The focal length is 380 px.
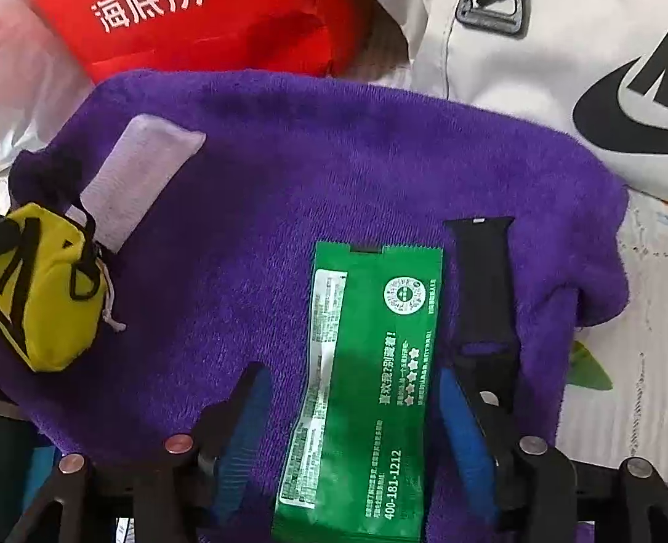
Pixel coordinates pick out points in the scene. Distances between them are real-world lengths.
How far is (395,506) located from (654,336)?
0.462ft

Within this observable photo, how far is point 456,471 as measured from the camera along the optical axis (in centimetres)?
12.0

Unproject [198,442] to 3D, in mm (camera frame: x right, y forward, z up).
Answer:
(-31, 76, -38)

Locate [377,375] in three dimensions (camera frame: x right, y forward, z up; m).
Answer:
(0.016, 0.140, -0.040)

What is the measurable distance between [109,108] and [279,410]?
25.1 cm

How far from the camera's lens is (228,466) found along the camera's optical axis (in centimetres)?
7.4

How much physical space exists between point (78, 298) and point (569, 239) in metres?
0.209

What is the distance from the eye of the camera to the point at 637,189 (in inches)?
6.06

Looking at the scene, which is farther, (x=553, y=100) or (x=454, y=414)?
(x=553, y=100)

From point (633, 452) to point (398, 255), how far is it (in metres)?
0.141

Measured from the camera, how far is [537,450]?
68 mm

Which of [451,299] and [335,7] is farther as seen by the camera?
[335,7]

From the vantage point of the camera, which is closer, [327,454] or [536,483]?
[536,483]

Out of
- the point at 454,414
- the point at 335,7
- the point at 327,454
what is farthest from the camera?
the point at 335,7

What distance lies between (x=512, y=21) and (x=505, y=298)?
0.122m

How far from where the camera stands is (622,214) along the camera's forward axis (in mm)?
149

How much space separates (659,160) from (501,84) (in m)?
0.089

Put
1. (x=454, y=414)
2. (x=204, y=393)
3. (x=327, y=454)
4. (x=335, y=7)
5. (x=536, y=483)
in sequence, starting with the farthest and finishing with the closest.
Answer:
(x=335, y=7) → (x=204, y=393) → (x=327, y=454) → (x=454, y=414) → (x=536, y=483)

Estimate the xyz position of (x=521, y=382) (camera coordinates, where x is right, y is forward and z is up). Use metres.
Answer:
(0.069, 0.124, -0.041)

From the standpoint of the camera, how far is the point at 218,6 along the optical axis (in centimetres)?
17.0

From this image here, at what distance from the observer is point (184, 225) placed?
0.618ft

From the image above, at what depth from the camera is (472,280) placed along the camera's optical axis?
15.2cm

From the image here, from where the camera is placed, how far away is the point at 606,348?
13.3 centimetres
